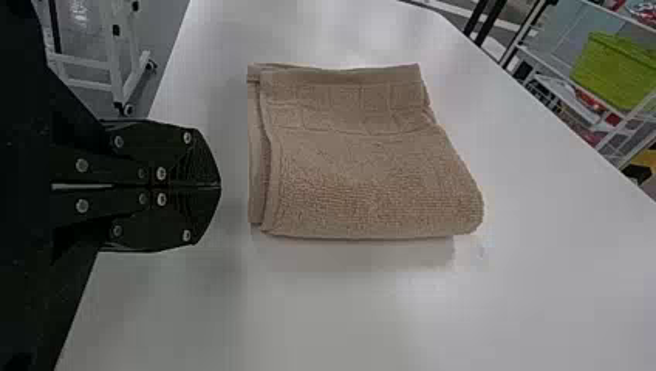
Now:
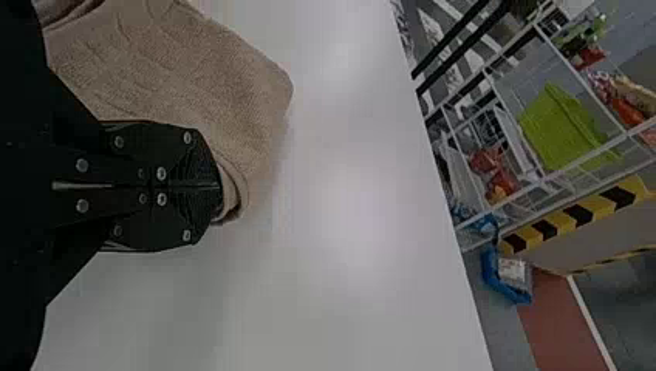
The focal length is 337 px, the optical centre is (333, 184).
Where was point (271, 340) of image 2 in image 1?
[563, 246]
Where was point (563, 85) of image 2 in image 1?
[604, 29]
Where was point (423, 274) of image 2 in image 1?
[614, 195]
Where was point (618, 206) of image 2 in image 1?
out of view
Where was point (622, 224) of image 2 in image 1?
out of view
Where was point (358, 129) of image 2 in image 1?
[499, 111]
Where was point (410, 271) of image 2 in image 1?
[605, 194]
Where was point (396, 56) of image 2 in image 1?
[477, 53]
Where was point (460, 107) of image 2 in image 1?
hidden
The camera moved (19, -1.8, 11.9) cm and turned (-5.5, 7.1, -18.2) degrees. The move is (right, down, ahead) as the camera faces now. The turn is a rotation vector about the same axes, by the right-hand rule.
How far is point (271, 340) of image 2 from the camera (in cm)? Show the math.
In image 1: (563, 246)
Lens distortion: small
Corrected for the turn = (563, 246) rotated by (5.5, -7.1, 18.2) degrees = (480, 267)
Parallax in x = 480 - 271 = 209 px
Pixels from centre = 480 - 333 = 147 px
Depth = (focal length × move right - pixels from centre × move ahead) / parallax = (337 × 19 - 147 × 11.9) / 209 = (6403 - 1749.3) / 209 = 4653.7 / 209 = 22.3 cm
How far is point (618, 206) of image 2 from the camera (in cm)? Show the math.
In image 1: out of view, so can't triangulate
Depth ≈ 168.9 cm
